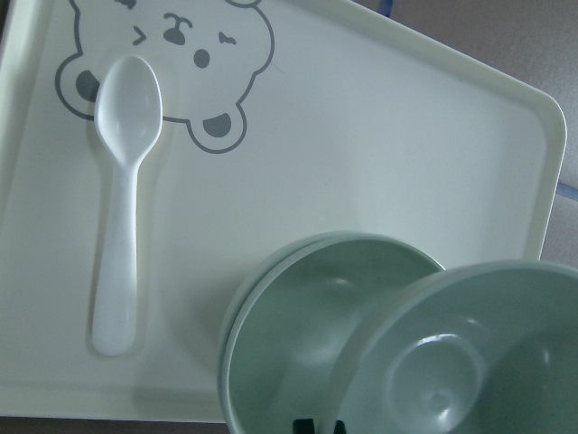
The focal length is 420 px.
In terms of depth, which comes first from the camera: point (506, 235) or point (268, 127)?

Point (268, 127).

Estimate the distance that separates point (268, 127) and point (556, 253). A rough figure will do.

Approximately 0.28 m.

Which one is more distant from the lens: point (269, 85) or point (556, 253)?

Point (556, 253).

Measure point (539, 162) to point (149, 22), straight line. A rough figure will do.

Approximately 0.31 m.

